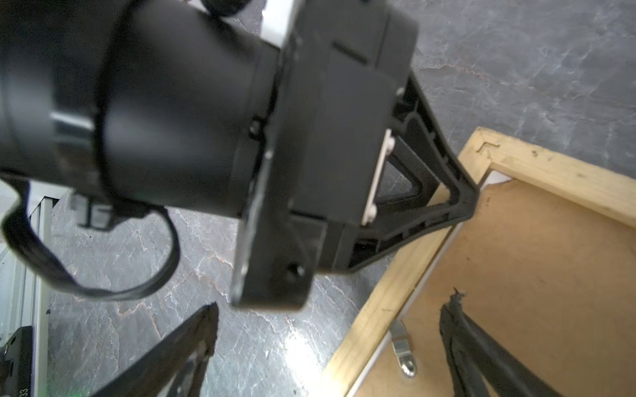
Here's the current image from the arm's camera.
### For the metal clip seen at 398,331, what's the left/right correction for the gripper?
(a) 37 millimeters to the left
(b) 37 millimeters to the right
(b)

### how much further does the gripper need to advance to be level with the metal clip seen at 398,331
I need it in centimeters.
0.8 centimeters

